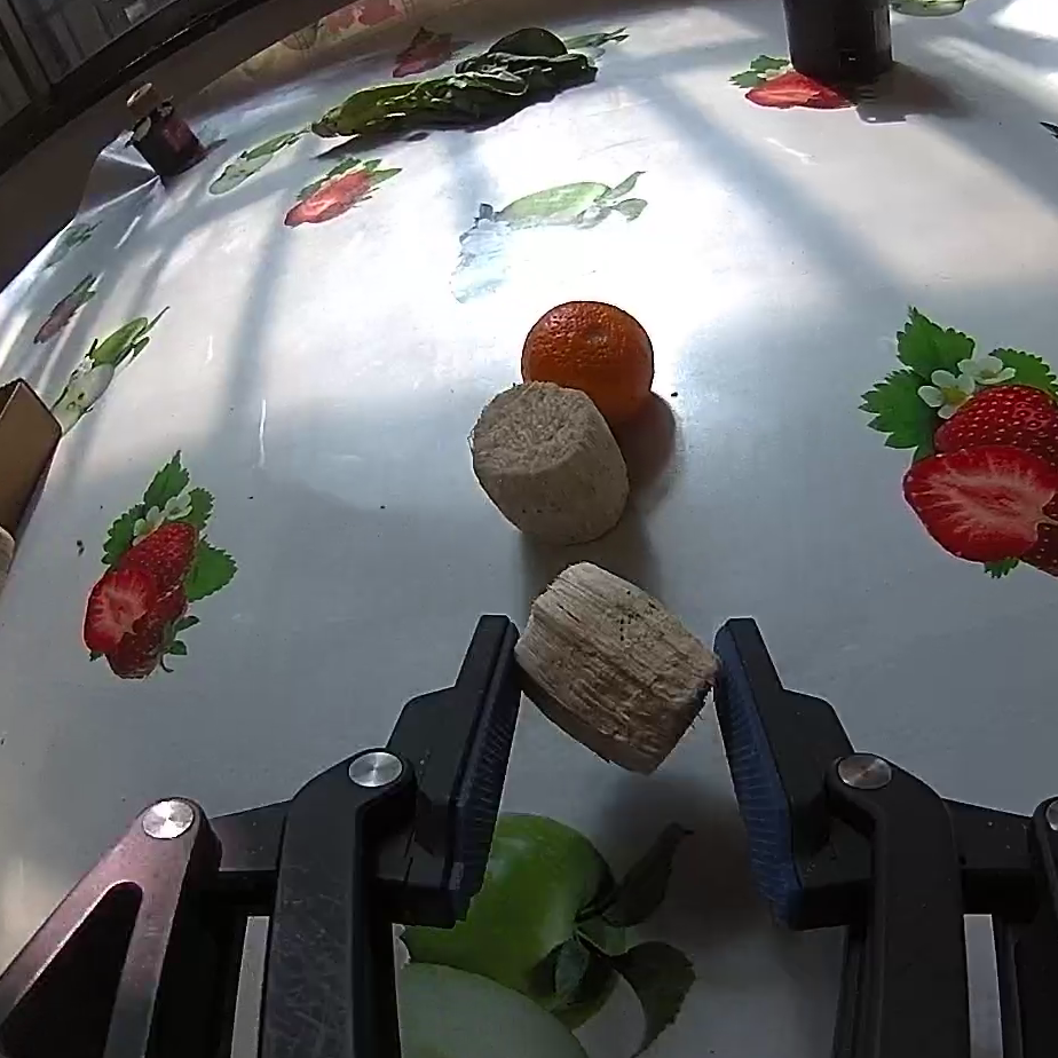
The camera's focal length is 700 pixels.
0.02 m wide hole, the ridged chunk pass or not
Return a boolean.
false
